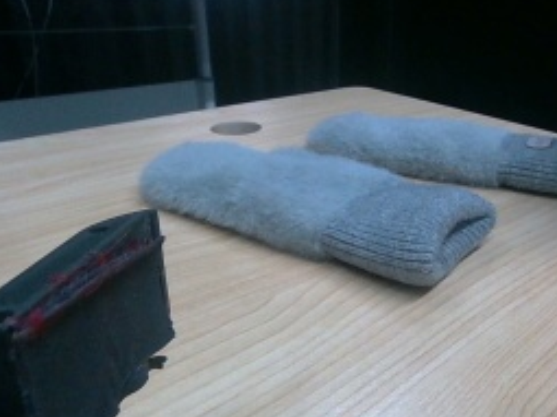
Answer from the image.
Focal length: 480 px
Question: If you measured from the camera, how much farther would the surface at (468, 295) be than the surface at (193, 415)? Reply in plain English.
Answer: The surface at (468, 295) sits 5.1 cm further back.

Question: From the camera's point of view, which is nearer: the surface at (212, 363) or the surface at (105, 156)? Reply in plain English.
Answer: The surface at (212, 363).

Question: Tell me the distance from the viewpoint to the surface at (324, 365). Reply in plain English.
Answer: The depth is 18.3 cm.

Question: What distance is there between the surface at (193, 415) and the surface at (324, 365)? Reply in plain English.
Answer: Around 5.0 cm.

Question: Depth of the surface at (193, 411) from the viewer? Reply in plain English.
Answer: Around 16.8 cm.

Question: Tell me if the surface at (335, 394) is nearer to the camera than 30 cm. (yes/no)
Answer: yes

